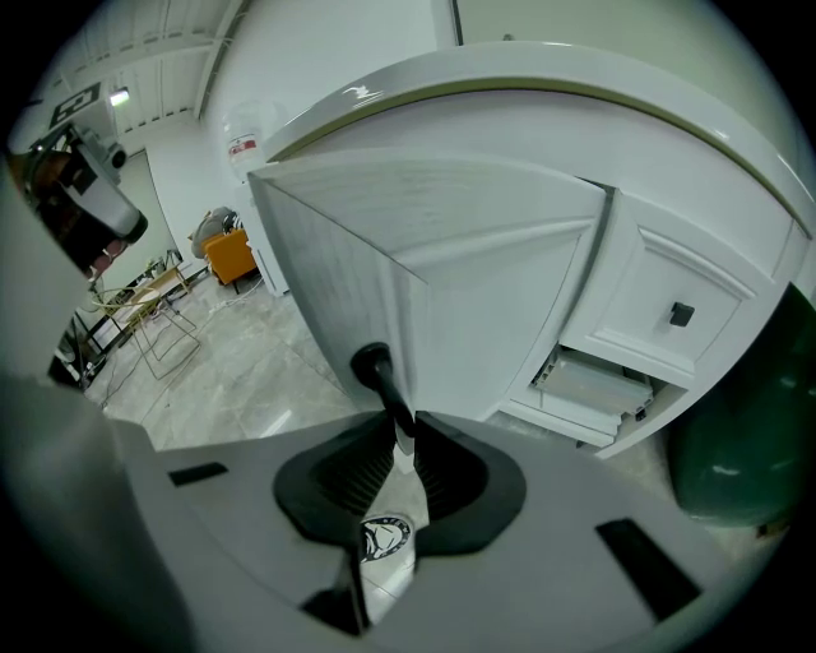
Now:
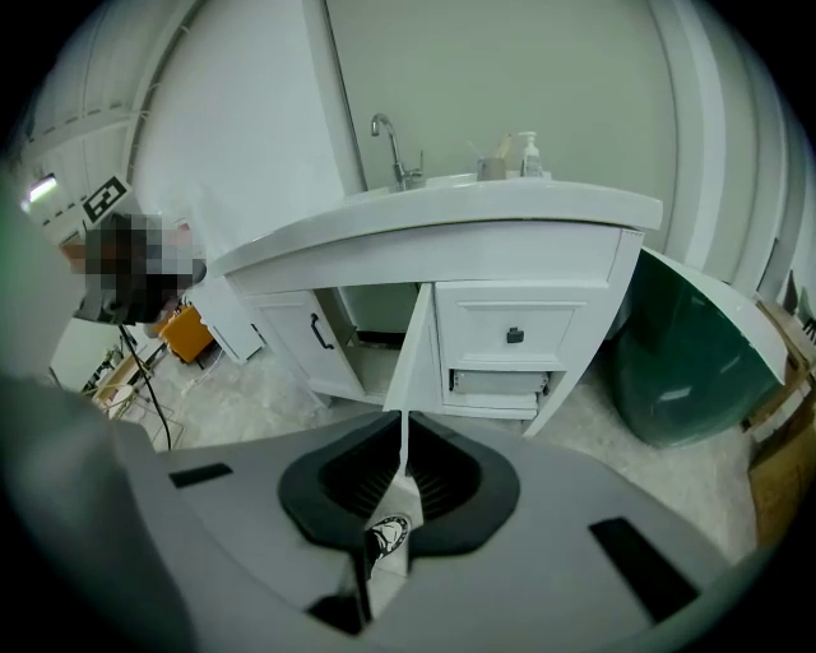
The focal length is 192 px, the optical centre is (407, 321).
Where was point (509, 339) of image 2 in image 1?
[672, 317]
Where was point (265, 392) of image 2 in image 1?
[292, 328]
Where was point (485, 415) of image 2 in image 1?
[554, 426]
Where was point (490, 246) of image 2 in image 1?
out of view
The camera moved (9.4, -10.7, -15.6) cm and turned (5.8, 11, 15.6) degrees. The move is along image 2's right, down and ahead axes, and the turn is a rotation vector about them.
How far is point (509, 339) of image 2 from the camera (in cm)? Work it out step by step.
Same point in image 1: (672, 317)
Lens distortion: too large to triangulate
Estimated depth ≈ 32.9 cm
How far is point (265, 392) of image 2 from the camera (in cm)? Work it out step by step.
Same point in image 1: (292, 328)
Lens distortion: too large to triangulate
Estimated depth ≈ 102.7 cm
